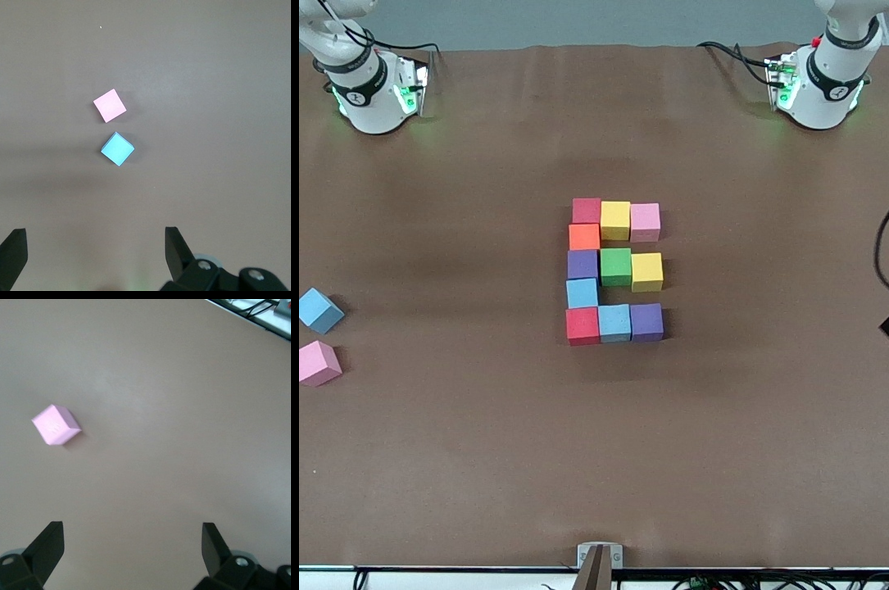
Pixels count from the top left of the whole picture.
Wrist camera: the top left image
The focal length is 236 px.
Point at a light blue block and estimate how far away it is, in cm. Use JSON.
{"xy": [116, 148], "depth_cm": 58.9}
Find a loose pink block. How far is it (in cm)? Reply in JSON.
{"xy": [110, 105], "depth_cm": 57.2}
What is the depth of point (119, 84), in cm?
62.0
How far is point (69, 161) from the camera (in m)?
0.655
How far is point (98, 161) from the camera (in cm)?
65.4
